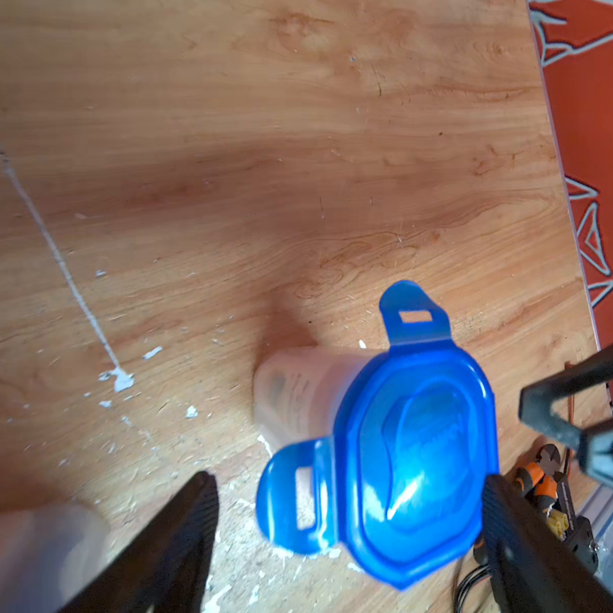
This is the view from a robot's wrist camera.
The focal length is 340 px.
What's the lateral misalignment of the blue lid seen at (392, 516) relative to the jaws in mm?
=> Roughly 13 mm right.
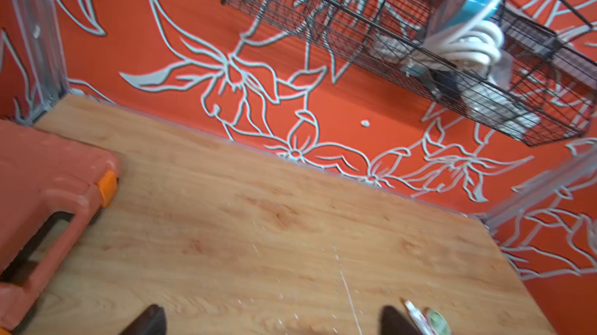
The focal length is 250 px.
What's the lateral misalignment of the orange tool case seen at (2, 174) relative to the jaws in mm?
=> Roughly 297 mm left.
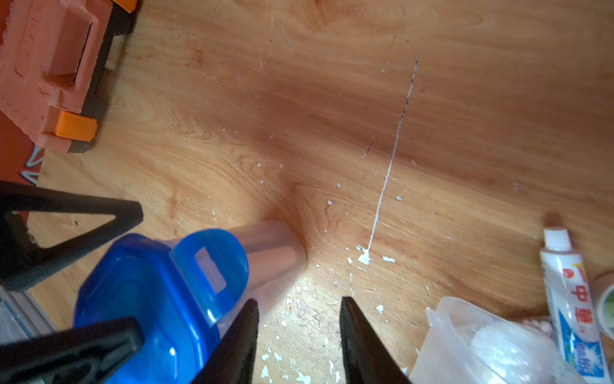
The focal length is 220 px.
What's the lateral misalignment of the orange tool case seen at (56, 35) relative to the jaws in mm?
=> Roughly 329 mm left.
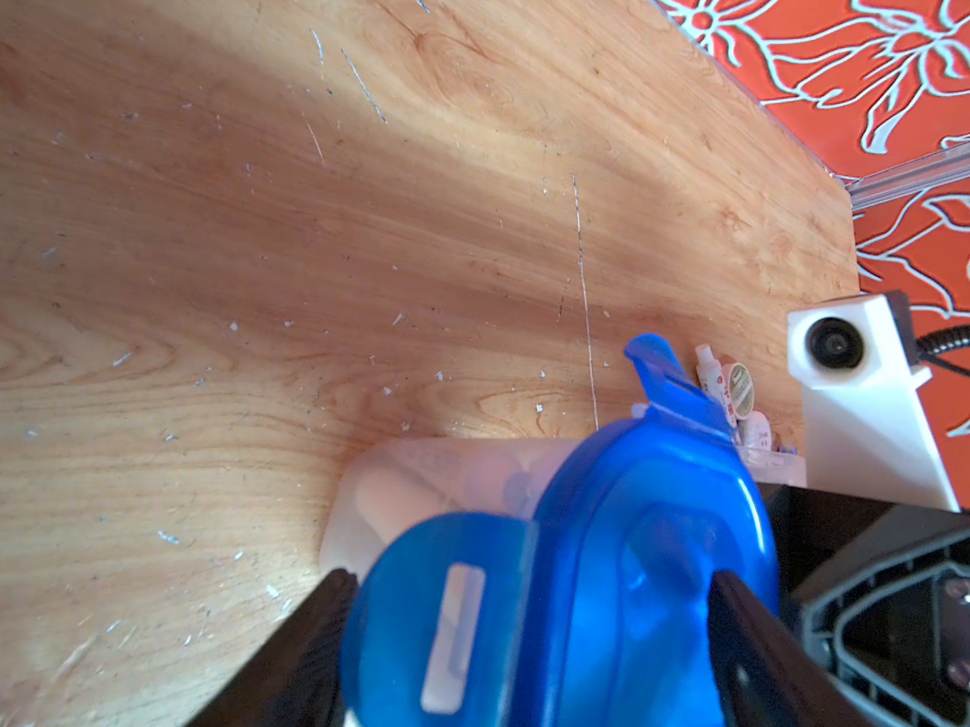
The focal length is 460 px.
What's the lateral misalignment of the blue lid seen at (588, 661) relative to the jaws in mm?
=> Roughly 9 mm right.
